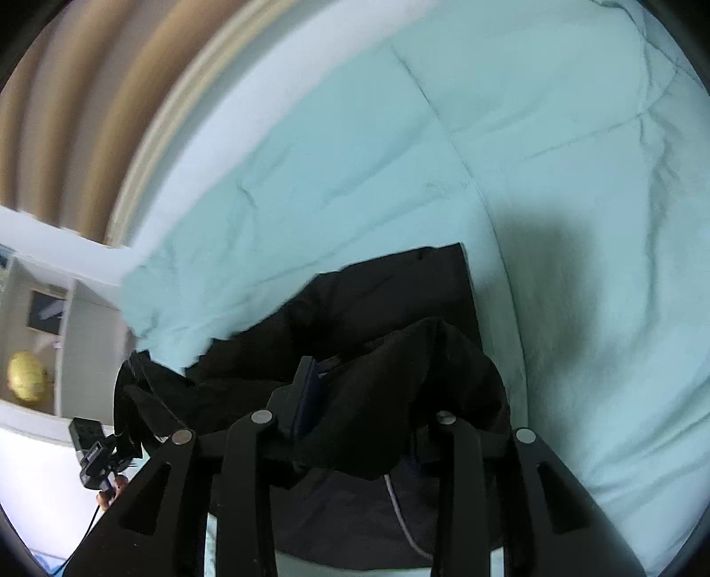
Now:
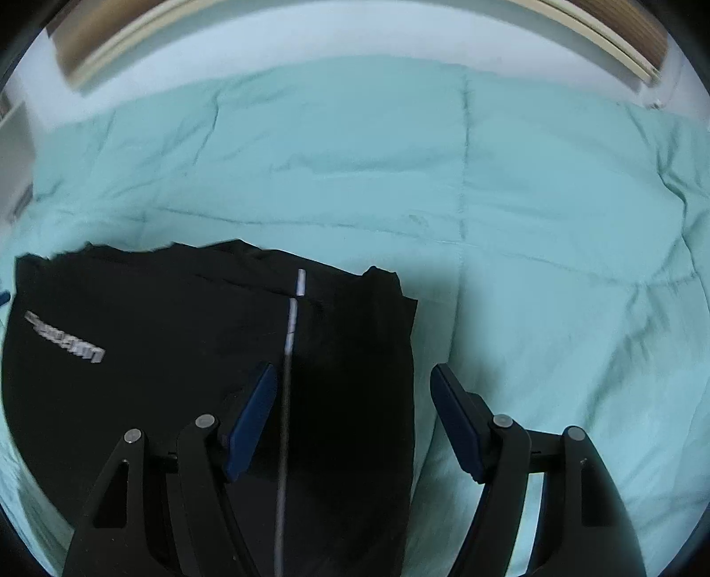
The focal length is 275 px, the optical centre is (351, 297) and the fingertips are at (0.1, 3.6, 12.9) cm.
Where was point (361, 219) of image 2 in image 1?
[396, 209]
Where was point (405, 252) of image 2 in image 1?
[438, 213]
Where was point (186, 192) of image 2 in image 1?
[267, 263]
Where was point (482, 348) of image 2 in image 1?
[528, 253]
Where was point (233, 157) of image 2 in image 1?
[284, 219]
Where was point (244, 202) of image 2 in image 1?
[312, 245]
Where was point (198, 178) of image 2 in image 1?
[269, 248]
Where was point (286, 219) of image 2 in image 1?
[347, 239]
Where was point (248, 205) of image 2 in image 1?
[316, 244]
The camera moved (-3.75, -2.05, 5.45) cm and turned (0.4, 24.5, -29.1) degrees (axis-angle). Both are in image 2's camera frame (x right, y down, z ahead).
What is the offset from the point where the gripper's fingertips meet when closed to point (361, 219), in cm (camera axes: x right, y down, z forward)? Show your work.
Same point in image 1: (396, 209)
Lens distortion: too large to triangulate
Depth by eye ≈ 22.3 cm
Right of the camera ≈ 0.8 cm
Down from the camera ≈ -6.5 cm
From the fingertips = (right, down, depth) - fingertips = (0.8, -6.5, 22.3) - (0.1, 3.6, 12.9) = (0.7, -10.1, 9.4) cm
Is that point where the fingertips would close? no
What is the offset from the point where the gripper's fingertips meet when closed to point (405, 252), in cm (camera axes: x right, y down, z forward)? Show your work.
Same point in image 1: (438, 213)
Lens distortion: too large to triangulate
Depth by eye ≈ 21.5 cm
Right of the camera = (x - centre x) × depth / focal length = (405 - 351) × 21.5 / 275 = 4.2 cm
Down from the camera = (y - centre y) × depth / focal length = (252 - 297) × 21.5 / 275 = -3.5 cm
From the fingertips = (right, down, depth) - fingertips = (4.2, -3.5, 21.5) - (0.1, 3.6, 12.9) = (4.1, -7.1, 8.6) cm
Is that point where the fingertips would close? no
